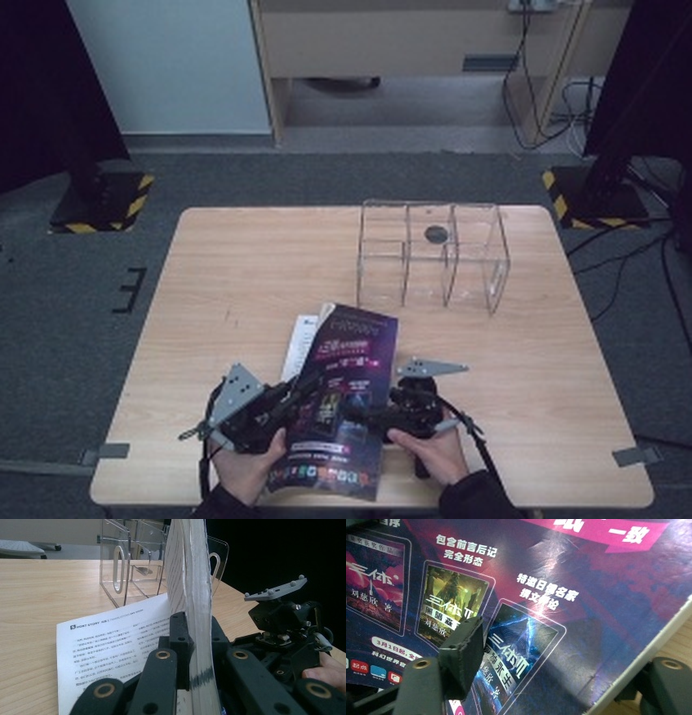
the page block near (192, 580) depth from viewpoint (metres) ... 0.083
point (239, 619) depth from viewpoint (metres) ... 0.422
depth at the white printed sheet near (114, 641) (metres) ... 0.229
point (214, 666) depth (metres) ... 0.078
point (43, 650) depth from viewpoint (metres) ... 0.224
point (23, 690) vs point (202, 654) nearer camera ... point (202, 654)
